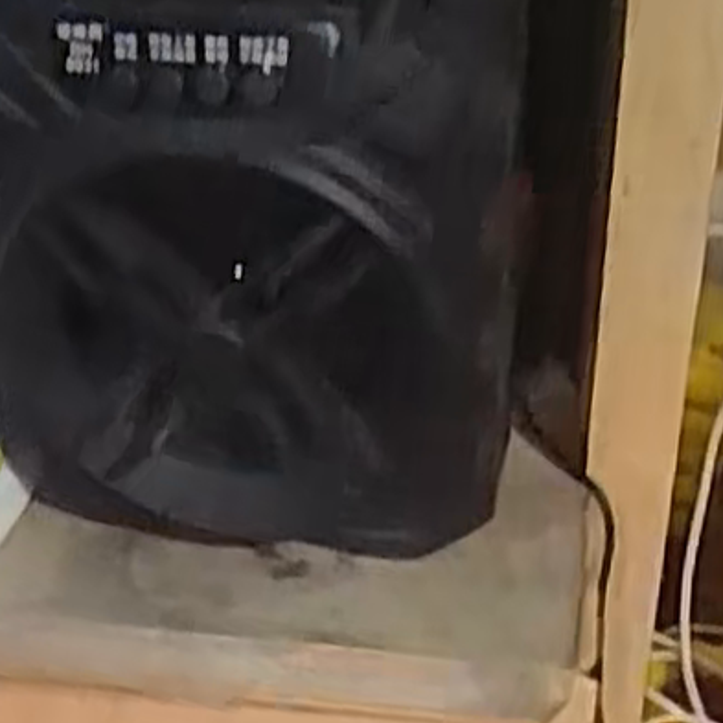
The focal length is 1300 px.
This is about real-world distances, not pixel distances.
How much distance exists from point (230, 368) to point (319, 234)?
5.4 cm

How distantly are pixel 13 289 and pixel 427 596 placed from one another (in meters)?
0.157

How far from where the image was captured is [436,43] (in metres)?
0.315

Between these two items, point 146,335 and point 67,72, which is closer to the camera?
point 67,72

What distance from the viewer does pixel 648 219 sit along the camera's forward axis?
39.5cm

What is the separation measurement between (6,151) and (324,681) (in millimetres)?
184

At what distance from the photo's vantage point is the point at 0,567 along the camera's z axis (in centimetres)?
41.6

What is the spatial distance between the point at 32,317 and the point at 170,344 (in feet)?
0.143

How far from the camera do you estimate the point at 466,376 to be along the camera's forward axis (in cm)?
36.7

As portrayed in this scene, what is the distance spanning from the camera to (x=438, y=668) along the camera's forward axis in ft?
1.275

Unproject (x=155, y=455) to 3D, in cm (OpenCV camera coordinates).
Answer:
(-6.3, 2.9, 39.3)

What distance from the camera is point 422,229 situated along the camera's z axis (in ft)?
1.092

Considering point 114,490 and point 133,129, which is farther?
point 114,490

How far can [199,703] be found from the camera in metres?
0.410

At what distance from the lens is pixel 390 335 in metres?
0.365

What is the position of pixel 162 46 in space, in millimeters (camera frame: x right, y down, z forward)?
(-50, -79, 323)

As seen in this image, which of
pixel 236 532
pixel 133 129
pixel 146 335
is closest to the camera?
pixel 133 129

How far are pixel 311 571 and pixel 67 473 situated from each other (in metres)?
0.084

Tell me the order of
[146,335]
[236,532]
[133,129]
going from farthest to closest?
[236,532] → [146,335] → [133,129]

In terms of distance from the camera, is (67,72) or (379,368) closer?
(67,72)

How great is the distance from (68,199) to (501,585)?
177 millimetres

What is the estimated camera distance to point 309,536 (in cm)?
41.4

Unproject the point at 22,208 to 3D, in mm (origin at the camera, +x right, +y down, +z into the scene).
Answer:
(-94, -42, 352)
